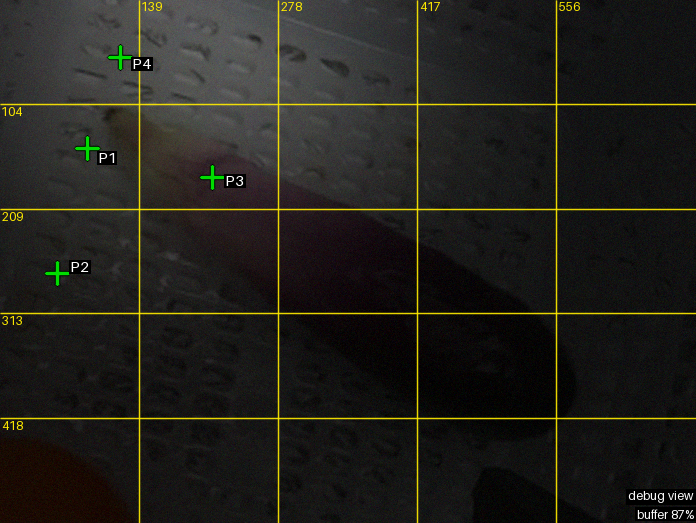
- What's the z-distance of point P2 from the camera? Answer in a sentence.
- It's about 0.289 metres away.
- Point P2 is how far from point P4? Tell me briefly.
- Best guess: 0.075 metres.
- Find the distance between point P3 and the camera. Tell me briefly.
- Around 0.280 metres.
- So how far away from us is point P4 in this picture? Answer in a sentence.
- The camera is 0.307 metres from point P4.
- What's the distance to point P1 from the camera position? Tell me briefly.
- 0.299 metres from the camera.
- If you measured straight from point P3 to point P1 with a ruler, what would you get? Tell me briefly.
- About 0.049 metres apart.
